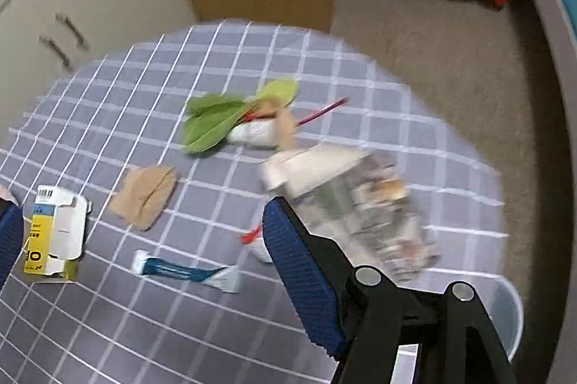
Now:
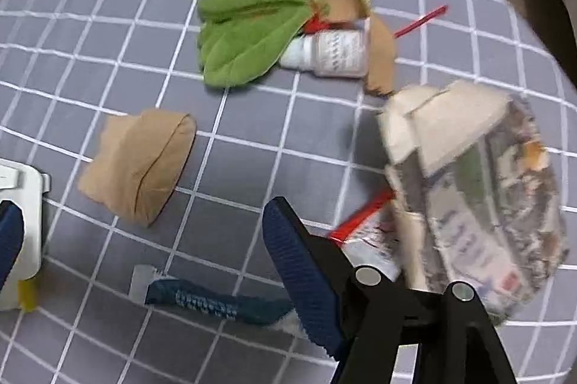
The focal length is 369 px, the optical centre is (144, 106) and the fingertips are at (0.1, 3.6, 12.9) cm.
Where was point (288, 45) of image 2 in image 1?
[232, 129]
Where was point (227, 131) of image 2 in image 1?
[196, 178]
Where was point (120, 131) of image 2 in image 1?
[135, 176]
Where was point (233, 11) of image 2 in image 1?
[205, 108]
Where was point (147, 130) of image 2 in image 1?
[149, 176]
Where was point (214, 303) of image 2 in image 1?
[179, 271]
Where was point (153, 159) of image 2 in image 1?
[150, 192]
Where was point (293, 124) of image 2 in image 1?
[235, 175]
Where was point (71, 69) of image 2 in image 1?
[109, 140]
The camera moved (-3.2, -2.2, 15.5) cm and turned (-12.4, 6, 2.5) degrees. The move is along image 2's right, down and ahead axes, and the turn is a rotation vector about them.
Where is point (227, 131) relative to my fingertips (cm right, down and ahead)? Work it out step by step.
Same point in image 1: (196, 178)
Lens distortion: small
Without the rotation = (196, 178) rotated by (12.4, -6, -2.5) degrees = (158, 95)
Parallax in x = 158 − 227 = -69 px
Pixels from centre = 158 − 144 = 14 px
Depth = (focal length × move right − pixels from centre × move ahead) / parallax = (369 × (-3.2) − 14 × 15.5) / (-69) = (-1180.8 − 217) / (-69) = -1397.8 / (-69) = 20.3 cm
Right of the camera = (x − centre x) × depth / focal length = (227 − 144) × 20.3 / 369 = 4.6 cm
Down from the camera = (y − centre y) × depth / focal length = (131 − 106) × 20.3 / 369 = 1.4 cm
Offset = (right, down, depth) − fingertips = (4.6, 1.4, 20.3) − (0.1, 3.6, 12.9) = (4.5, -2.2, 7.4) cm
Between the fingers? no
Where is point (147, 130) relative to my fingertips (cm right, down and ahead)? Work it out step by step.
Same point in image 1: (149, 176)
Lens distortion: small
Without the rotation = (149, 176) rotated by (12.4, -6, -2.5) degrees = (112, 96)
Parallax in x = 112 − 147 = -35 px
Pixels from centre = 112 − 144 = -32 px
Depth = (focal length × move right − pixels from centre × move ahead) / parallax = (369 × (-3.2) − (-32) × 15.5) / (-35) = (-1180.8 − (-496)) / (-35) = -684.8 / (-35) = 19.6 cm
Right of the camera = (x − centre x) × depth / focal length = (147 − 144) × 19.6 / 369 = 0.2 cm
Down from the camera = (y − centre y) × depth / focal length = (130 − 106) × 19.6 / 369 = 1.3 cm
Offset = (right, down, depth) − fingertips = (0.2, 1.3, 19.6) − (0.1, 3.6, 12.9) = (0.1, -2.3, 6.7) cm
Between the fingers? no
